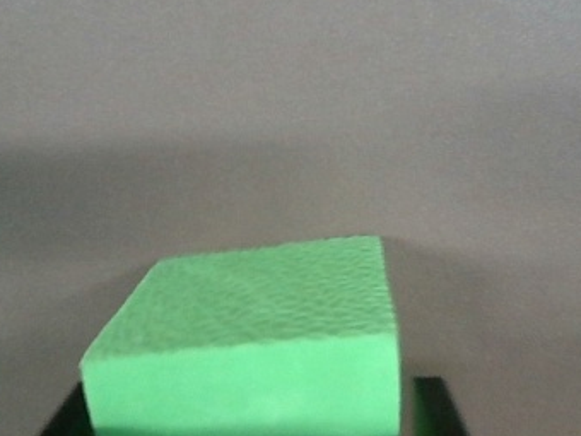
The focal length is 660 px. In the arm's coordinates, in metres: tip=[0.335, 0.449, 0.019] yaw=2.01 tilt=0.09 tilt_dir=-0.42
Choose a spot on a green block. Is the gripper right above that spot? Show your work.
Green block: pixel (248, 404)
Going straight down, the gripper lands at: (263, 399)
Gap right in the picture: about 0.003 m
Gap up in the picture: about 0.023 m
Picture right, in the arm's axes = (cos(yaw), sin(yaw)) = (cos(2.01), sin(2.01)) = (-0.425, 0.905)
Picture up, in the arm's axes = (-sin(yaw), cos(yaw)) = (-0.905, -0.425)
Move = gap right * picture right + gap up * picture up = 0.003 * (-0.425, 0.905) + 0.023 * (-0.905, -0.425) = (-0.022, -0.007) m
Target = tip + move = (0.335, 0.449) + (-0.022, -0.007) = (0.313, 0.442) m
Length of the move = sqrt((-0.022)^2 + (-0.007)^2) = 0.023 m
Lined up (within 0.02 m)? 0.023 >= 0.02, so no
